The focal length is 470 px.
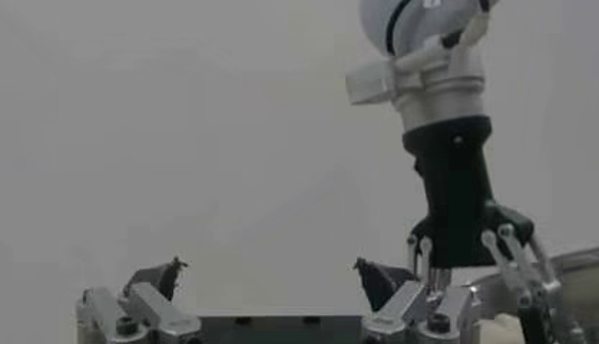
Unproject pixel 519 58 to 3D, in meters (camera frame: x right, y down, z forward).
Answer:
(0.356, -0.186, 0.808)

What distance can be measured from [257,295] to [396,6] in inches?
17.22

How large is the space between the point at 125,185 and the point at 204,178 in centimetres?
10.8

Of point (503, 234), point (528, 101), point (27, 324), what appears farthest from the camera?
point (528, 101)

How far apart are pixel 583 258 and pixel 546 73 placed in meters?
0.403

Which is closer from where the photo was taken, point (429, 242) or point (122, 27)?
point (429, 242)

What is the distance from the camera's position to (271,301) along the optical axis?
0.659 meters

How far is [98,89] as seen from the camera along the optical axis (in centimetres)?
62.3

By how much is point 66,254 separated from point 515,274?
1.722 ft

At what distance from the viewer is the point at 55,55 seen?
611 millimetres

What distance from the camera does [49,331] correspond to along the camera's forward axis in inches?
23.05

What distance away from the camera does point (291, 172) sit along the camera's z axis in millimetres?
684

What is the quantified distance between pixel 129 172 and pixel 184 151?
0.263ft

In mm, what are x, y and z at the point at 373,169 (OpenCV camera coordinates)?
(107, -3, 718)

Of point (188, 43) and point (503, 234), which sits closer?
point (503, 234)

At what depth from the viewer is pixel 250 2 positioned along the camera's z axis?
27.20 inches

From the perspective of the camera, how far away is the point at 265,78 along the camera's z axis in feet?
2.253

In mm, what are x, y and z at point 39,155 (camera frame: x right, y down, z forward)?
(-350, -22, 597)

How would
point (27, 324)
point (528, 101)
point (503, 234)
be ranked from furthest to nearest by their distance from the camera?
point (528, 101)
point (27, 324)
point (503, 234)

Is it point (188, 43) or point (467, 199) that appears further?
point (188, 43)

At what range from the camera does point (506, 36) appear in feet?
2.642

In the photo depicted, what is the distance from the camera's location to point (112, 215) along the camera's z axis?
2.020 feet

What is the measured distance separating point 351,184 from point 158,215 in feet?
0.926
